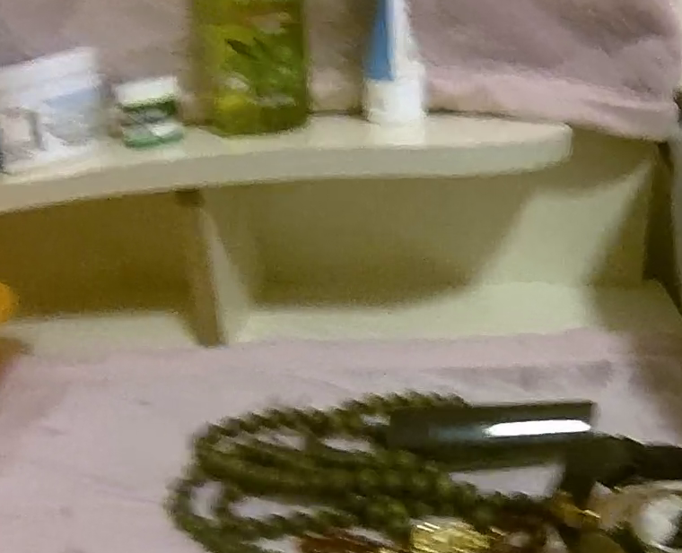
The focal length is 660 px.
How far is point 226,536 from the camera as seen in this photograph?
7.88 inches

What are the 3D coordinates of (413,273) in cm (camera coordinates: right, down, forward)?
(4.0, -0.2, 38.1)

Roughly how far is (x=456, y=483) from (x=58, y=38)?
31.6 cm

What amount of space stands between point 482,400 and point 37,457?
0.18 meters

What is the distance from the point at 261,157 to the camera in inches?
10.93

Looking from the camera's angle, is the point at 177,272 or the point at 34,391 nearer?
the point at 34,391

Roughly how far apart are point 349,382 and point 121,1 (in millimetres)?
238

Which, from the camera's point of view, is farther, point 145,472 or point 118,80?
point 118,80

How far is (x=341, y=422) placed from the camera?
0.25 metres

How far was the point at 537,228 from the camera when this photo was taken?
14.28 inches

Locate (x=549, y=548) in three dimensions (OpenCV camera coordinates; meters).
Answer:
(0.061, 0.079, 0.180)

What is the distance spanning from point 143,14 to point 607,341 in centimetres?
28.8

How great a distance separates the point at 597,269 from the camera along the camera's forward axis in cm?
36.5

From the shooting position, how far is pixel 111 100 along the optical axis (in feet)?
1.13

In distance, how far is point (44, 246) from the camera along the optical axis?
0.40 m

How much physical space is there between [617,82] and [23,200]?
291mm

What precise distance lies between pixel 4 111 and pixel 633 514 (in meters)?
0.33

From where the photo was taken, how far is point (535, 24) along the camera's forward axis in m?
0.31

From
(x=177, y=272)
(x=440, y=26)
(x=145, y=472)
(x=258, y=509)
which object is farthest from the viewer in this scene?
(x=177, y=272)

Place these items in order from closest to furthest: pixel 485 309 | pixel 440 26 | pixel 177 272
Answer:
pixel 440 26 < pixel 485 309 < pixel 177 272

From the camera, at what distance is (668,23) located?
0.964 ft

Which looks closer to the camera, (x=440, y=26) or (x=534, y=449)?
(x=534, y=449)

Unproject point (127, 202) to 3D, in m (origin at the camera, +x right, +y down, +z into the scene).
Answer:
(-0.124, -0.047, 0.381)
